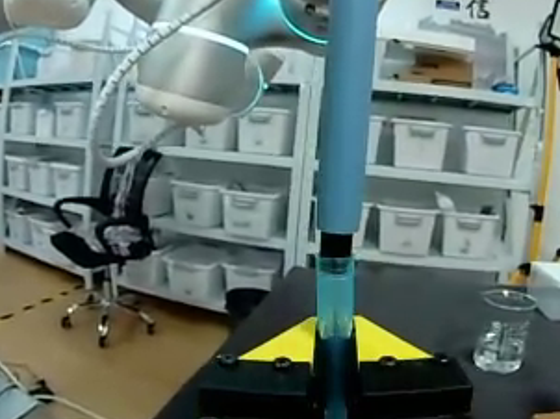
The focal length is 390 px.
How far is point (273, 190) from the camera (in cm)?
216.6
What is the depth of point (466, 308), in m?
0.57
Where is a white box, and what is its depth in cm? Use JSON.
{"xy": [423, 139], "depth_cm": 185.2}
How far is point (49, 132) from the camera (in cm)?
221.1
